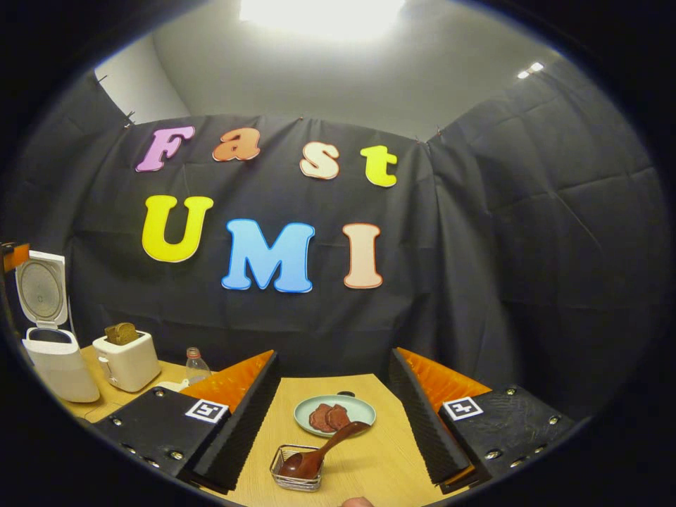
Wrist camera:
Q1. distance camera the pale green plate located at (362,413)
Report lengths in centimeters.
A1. 43.0 centimetres

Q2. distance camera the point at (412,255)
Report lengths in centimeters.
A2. 100.6 centimetres

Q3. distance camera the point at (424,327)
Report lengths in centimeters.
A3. 89.3 centimetres

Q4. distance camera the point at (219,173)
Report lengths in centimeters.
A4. 86.4 centimetres

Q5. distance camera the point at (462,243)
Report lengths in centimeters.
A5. 88.0 centimetres

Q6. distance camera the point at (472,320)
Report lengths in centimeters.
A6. 73.0 centimetres

